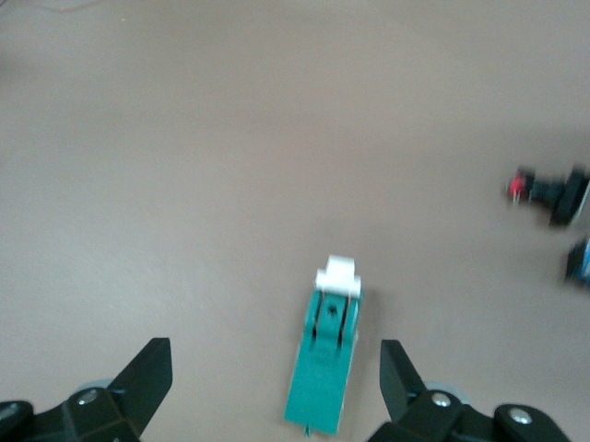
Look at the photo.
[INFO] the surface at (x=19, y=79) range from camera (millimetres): 551
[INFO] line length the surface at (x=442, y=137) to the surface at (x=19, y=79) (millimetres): 628
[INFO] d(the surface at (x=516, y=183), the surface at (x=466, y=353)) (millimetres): 175
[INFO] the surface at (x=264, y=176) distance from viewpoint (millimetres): 417
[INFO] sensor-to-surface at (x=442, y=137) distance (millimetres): 408
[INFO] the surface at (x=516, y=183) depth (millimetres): 356
